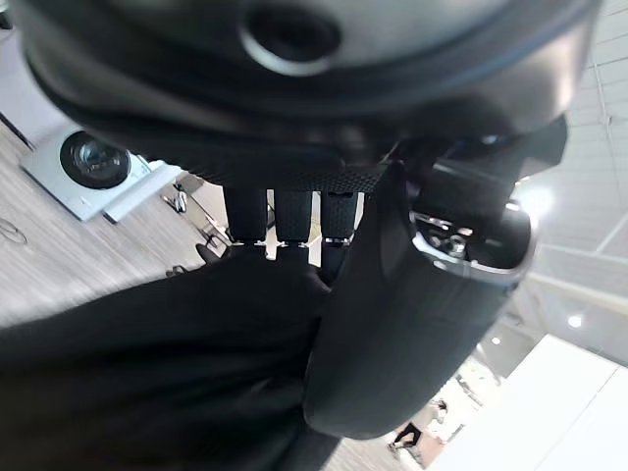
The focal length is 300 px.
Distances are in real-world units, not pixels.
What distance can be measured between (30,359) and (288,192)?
0.102 metres

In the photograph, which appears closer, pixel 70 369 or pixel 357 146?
pixel 357 146

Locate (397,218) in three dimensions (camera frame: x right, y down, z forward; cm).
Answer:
(1.6, -0.7, 6.8)

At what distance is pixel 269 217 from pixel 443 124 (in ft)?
0.343

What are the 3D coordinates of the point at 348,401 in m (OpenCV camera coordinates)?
(0.006, 0.045, 0.087)

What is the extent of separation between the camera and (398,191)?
7.0 cm

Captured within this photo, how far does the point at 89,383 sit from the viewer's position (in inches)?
3.59

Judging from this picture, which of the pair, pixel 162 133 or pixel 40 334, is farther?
pixel 40 334

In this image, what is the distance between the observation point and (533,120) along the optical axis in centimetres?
5.8

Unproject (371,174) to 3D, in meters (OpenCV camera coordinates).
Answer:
(0.012, -0.020, 0.081)

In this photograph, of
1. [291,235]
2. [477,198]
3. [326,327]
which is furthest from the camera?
[291,235]

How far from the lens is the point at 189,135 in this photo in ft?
0.211

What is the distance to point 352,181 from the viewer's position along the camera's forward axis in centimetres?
9.0

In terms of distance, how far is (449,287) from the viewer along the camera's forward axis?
62 millimetres

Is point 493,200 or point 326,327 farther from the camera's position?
point 326,327

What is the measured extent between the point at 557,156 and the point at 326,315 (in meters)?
0.071

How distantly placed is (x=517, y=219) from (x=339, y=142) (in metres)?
0.046

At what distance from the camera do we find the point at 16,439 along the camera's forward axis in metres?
0.083

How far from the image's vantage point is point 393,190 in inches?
2.79

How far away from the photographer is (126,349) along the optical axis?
9.7 centimetres

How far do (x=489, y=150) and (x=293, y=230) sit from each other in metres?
0.095

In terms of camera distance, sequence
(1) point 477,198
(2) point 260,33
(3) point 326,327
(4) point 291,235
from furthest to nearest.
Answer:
1. (4) point 291,235
2. (3) point 326,327
3. (1) point 477,198
4. (2) point 260,33
